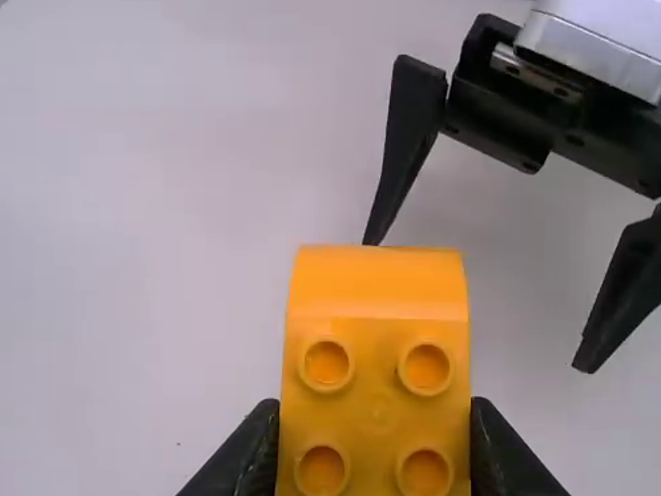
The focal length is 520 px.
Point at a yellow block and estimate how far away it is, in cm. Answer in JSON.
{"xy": [373, 467], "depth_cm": 8.5}
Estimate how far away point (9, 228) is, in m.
0.330
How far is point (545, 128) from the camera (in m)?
0.202
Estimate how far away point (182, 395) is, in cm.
27.9
